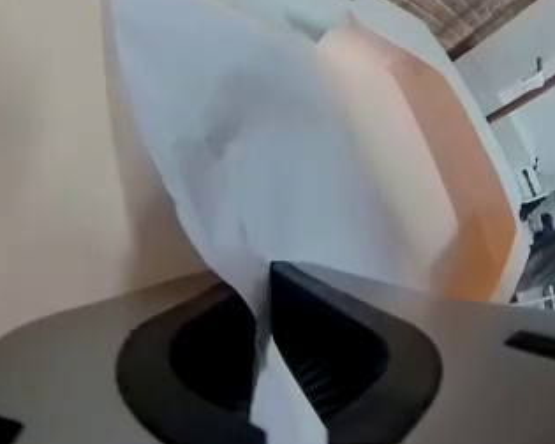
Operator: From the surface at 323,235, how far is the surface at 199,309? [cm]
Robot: My estimate is 11.9 cm.
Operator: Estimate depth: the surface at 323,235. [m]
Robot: 0.183 m or so.
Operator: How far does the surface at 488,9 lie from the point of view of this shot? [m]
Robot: The depth is 0.683 m.
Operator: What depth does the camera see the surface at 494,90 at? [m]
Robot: 0.893 m, roughly.
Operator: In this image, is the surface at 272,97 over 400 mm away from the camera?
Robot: Nope
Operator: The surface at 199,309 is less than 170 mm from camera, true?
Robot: Yep
